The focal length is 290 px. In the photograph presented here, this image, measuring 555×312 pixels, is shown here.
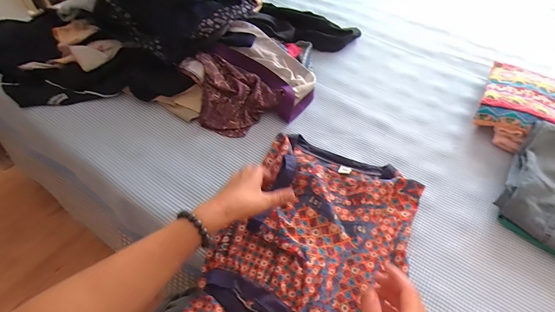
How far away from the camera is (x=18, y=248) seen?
95.6cm

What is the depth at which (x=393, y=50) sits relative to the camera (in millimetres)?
805

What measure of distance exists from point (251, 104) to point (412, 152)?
341 mm

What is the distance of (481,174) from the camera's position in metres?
0.55

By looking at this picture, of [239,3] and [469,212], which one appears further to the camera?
[239,3]

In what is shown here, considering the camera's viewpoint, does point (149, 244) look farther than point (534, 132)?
No

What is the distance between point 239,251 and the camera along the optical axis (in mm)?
446

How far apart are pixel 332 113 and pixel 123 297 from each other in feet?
1.64

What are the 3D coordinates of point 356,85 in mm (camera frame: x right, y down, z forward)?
(188, -167, 690)

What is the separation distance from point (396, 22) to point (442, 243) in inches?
27.38

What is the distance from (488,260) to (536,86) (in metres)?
0.43

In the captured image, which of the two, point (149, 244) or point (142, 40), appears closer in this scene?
point (149, 244)

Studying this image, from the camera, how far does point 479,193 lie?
52.3 cm

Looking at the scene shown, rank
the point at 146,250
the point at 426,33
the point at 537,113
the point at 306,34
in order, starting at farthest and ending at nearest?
the point at 426,33 > the point at 306,34 > the point at 537,113 > the point at 146,250

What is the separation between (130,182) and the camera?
540mm

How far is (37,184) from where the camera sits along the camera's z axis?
102.9 centimetres

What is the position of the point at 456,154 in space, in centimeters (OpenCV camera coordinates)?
(35.8, -0.3, 58.4)

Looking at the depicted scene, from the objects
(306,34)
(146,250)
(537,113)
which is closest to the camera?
(146,250)

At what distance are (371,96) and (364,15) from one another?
0.36 metres

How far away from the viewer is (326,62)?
2.384 feet

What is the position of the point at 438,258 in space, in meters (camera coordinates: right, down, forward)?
(0.251, 0.160, 0.453)

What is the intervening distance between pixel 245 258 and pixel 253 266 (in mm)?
19

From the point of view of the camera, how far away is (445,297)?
0.42 meters
